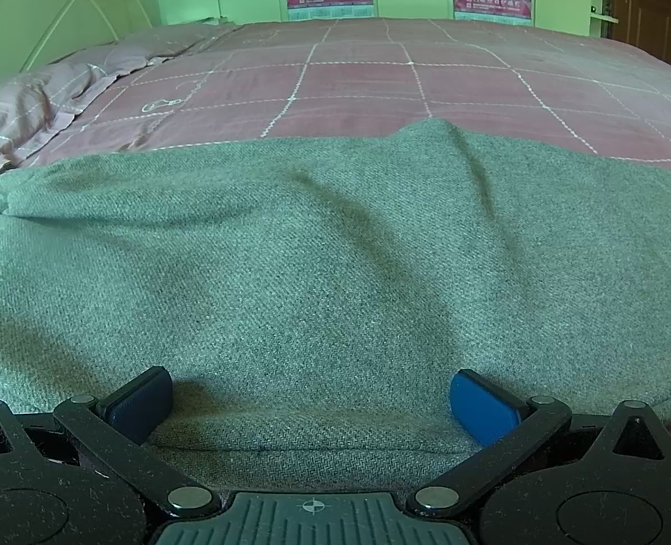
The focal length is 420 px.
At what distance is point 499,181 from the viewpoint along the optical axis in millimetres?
243

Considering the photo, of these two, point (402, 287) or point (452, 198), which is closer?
point (402, 287)

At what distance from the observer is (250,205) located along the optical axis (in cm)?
22.3

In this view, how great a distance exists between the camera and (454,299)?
6.57 inches

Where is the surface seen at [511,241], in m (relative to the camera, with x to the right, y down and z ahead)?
(0.087, -0.015, 0.199)

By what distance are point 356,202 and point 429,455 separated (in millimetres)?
147

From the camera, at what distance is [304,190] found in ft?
0.76

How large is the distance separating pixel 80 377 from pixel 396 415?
114mm

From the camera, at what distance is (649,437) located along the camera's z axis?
0.07 meters

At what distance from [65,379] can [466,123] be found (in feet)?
1.26

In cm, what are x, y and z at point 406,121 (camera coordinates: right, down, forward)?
(6.8, -14.3, 38.1)

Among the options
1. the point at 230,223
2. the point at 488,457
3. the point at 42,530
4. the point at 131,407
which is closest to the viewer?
the point at 42,530

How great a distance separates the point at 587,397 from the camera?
123 mm

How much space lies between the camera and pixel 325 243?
196 mm

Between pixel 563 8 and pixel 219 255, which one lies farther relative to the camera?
pixel 563 8

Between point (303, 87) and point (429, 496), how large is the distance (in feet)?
1.65

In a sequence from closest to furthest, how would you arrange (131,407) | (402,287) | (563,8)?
(131,407) → (402,287) → (563,8)

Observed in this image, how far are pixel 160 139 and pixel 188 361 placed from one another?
0.32 meters

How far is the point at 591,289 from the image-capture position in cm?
16.7

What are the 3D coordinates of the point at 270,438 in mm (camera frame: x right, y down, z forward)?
(-19, 50, 121)

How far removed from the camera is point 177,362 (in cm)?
14.5

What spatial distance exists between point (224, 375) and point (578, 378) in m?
0.13

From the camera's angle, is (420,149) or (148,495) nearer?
(148,495)
